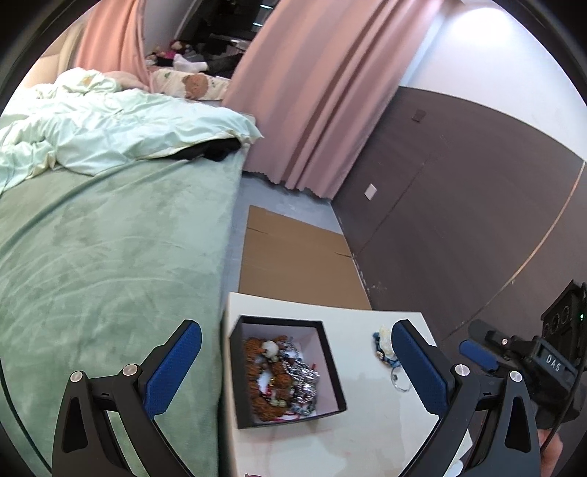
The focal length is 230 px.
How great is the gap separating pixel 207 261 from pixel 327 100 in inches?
54.07

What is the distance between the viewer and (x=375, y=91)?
45.89 inches

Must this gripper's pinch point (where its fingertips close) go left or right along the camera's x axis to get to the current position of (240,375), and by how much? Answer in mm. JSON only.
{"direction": "left", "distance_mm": 49}

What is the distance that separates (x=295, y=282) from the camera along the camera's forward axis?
3.361ft

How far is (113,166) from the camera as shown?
1.183 feet

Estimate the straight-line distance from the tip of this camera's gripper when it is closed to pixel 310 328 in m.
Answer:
0.144

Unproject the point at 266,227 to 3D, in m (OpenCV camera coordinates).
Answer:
(-0.160, -0.153, 1.237)

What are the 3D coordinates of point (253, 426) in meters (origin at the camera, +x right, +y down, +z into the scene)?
(-0.035, 0.143, 0.146)

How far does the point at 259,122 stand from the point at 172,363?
1.545 meters

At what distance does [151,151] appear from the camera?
1.436 feet

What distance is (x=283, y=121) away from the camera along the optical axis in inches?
51.87

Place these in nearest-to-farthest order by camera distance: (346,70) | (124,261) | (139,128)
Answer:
(124,261)
(139,128)
(346,70)

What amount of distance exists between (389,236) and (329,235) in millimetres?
445

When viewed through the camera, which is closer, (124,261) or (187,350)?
(187,350)

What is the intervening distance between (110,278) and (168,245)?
0.110 meters

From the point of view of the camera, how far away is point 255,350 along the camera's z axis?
0.224 metres

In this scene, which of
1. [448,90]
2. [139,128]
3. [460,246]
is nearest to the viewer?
[139,128]

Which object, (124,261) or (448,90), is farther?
(448,90)

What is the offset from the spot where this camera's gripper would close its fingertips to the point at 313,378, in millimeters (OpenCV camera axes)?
(22, 111, 107)

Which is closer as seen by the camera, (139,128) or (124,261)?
(124,261)

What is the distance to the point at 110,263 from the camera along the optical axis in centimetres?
23.6

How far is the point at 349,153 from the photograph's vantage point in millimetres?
1486

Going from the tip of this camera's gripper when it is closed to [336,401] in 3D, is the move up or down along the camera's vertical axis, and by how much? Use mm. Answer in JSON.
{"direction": "down", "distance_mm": 118}

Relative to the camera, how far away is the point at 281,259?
109.5cm

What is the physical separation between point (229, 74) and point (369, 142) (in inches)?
45.71

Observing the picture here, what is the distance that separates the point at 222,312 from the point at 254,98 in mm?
1443

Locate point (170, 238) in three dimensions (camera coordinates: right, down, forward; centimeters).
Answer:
(-20.0, -2.6, 32.4)
